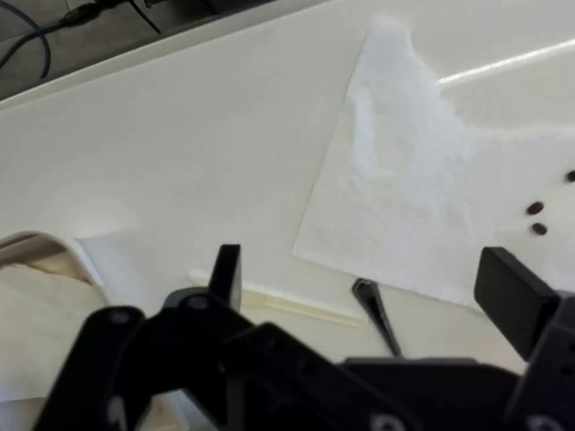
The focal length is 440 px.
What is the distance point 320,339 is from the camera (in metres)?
0.361

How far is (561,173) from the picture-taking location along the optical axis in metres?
0.316

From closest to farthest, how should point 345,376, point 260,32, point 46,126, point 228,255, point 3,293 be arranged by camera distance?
point 345,376 → point 228,255 → point 260,32 → point 46,126 → point 3,293

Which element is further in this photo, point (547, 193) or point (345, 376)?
point (547, 193)

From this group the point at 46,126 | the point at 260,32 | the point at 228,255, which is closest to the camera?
the point at 228,255

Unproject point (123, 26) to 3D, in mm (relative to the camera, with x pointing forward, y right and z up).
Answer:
(1088, -411, 472)

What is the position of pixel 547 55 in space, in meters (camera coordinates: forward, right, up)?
(0.292, 0.169, 0.104)

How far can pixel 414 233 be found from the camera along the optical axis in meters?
0.332

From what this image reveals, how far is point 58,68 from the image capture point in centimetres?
112.0

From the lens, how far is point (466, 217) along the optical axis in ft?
1.074

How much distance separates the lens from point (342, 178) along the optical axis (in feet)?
1.043

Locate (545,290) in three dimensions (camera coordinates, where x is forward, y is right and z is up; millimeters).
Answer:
(128, 74, -21)

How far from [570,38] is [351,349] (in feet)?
0.884

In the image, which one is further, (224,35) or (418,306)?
(418,306)

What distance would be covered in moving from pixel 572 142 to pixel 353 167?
150 mm

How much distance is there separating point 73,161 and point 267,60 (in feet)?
0.516

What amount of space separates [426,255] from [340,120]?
4.84 inches

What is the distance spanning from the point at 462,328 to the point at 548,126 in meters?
0.165

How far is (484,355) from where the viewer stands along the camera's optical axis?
367 millimetres

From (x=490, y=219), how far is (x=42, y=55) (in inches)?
46.43

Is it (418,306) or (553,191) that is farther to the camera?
(418,306)

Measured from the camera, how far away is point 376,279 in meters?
0.344

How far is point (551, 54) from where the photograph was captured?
292mm
